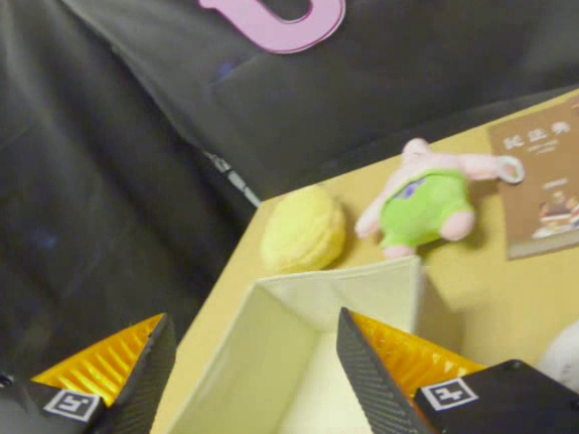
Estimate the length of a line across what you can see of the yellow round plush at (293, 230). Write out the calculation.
True size ≈ 14.0 cm
Opposite edges: (264, 234), (346, 223)
Size in the image = √((346 - 264)² + (234 - 223)²) = 83 px
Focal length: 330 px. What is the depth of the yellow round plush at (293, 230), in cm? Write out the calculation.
Distance = focal length · true size / size in the image = 330 · 14.0 / 83 = 55.7 cm
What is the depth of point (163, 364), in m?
0.114
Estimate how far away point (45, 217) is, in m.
0.740
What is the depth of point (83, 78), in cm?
88.0
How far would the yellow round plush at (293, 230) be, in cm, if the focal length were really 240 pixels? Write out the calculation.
Distance = focal length · true size / size in the image = 240 · 14.0 / 83 = 40.5 cm
